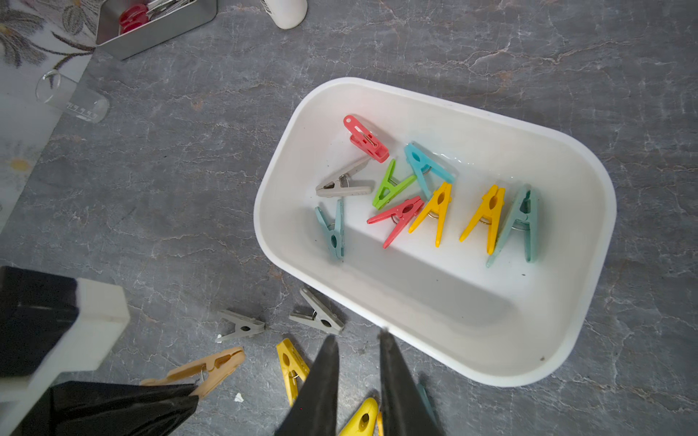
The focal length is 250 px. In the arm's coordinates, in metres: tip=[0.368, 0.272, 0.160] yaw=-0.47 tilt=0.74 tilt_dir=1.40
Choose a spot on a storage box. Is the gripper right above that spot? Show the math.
Storage box: at (453, 313)
Where the gripper would land: (385, 319)
Error right in the image ≈ 0.050 m
Error up in the image ≈ -0.001 m
Image right, in the arm's axes = (cos(yaw), sin(yaw)) = (cos(-0.47), sin(-0.47)) = (0.892, -0.453)
Image up, in the arm's axes = (-sin(yaw), cos(yaw)) = (0.453, 0.892)
Move = error right * image right + error up * image up = 0.050 * (0.892, -0.453) + (-0.001) * (0.453, 0.892) = (0.044, -0.024) m
Goal = tip + move = (0.368, 0.272) + (0.044, -0.024) = (0.412, 0.248) m
Length of the move = sqrt(0.044^2 + (-0.024)^2) = 0.050 m
Lined up (within 0.02 m)? 0.050 >= 0.02, so no
